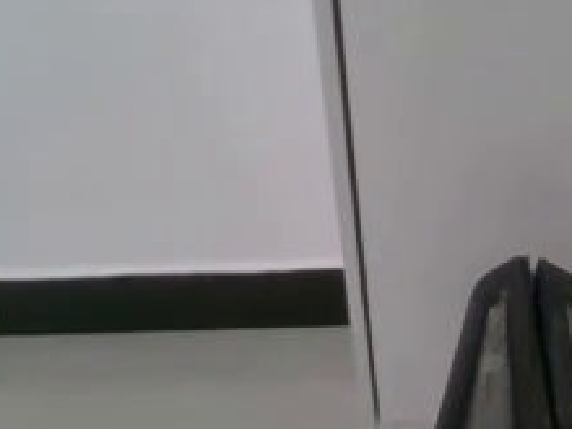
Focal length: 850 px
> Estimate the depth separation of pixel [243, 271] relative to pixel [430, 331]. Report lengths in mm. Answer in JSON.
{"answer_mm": 336}
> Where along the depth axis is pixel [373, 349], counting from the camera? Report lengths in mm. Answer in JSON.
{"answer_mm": 551}
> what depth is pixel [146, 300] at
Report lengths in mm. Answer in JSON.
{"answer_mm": 900}
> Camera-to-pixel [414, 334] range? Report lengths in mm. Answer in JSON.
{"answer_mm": 541}
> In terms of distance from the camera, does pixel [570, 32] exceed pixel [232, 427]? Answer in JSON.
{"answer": false}
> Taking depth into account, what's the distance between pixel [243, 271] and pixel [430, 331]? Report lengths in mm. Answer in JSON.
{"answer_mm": 361}
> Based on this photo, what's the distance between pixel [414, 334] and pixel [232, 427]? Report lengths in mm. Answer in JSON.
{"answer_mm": 325}
